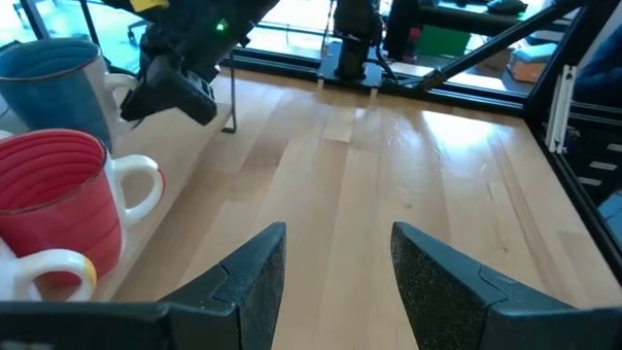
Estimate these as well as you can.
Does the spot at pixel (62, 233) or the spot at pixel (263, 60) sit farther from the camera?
The spot at pixel (263, 60).
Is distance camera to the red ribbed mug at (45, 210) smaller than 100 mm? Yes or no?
No.
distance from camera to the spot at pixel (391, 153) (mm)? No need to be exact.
526 mm.
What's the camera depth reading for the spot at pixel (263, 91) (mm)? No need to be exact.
641 mm.
